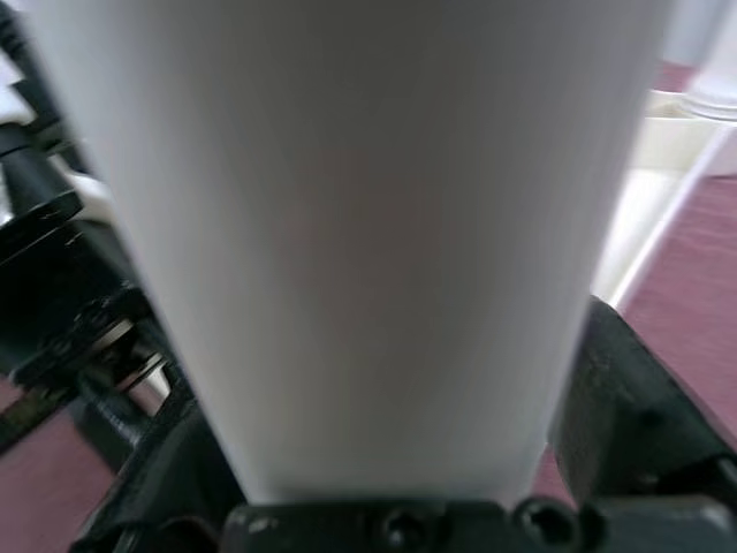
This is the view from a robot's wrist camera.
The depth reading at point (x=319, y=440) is 66 millimetres.
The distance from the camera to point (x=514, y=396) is 65 millimetres.
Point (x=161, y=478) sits 63 millimetres from the camera.
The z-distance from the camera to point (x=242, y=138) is 45 millimetres.
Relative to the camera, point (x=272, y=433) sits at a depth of 66 millimetres.
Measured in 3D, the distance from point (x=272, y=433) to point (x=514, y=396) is 35 millimetres.
